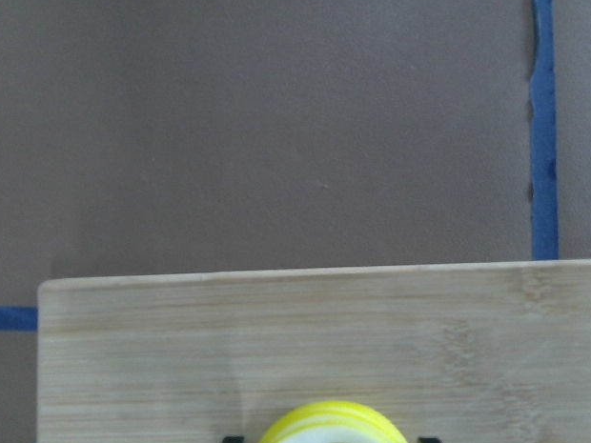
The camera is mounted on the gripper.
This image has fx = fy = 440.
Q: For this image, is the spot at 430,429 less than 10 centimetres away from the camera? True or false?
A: False
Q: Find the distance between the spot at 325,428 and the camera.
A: 14.2 centimetres
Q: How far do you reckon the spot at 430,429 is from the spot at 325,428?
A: 4.4 centimetres
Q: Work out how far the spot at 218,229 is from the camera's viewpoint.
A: 18.5 centimetres
